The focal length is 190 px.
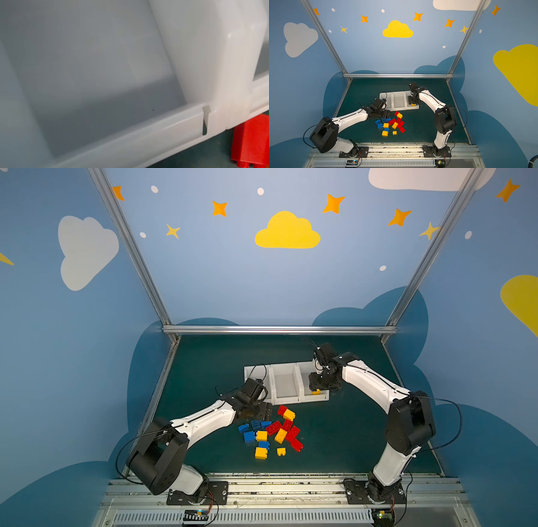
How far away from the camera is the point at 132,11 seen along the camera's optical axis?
15.9 cm

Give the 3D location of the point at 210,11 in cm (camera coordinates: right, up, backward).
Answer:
(3.1, 2.8, -7.9)

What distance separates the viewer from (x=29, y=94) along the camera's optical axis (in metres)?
0.146

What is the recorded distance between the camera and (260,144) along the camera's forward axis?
12.5cm

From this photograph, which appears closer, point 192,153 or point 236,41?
point 236,41

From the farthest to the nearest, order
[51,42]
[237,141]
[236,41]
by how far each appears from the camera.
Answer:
[51,42] → [237,141] → [236,41]

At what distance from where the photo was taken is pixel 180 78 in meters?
0.138

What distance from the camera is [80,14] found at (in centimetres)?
15.8

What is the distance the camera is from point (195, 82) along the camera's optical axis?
11.3 centimetres

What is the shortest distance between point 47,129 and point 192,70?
0.333ft

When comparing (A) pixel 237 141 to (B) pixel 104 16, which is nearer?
(A) pixel 237 141

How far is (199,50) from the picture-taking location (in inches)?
3.77

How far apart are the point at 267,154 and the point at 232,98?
7.5cm

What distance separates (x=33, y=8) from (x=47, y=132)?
76mm

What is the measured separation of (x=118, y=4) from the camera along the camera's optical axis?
0.524 feet

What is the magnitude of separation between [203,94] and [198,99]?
0.41 inches

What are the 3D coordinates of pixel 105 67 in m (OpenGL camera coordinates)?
(-0.018, 0.009, -0.150)

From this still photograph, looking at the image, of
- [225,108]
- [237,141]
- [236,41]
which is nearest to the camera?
[236,41]

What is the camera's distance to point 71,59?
0.151 metres

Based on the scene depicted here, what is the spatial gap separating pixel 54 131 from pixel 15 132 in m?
0.026

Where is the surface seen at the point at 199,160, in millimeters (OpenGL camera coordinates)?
(51, -57, -137)

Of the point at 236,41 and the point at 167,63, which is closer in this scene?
the point at 236,41

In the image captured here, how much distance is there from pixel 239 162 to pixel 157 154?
76mm
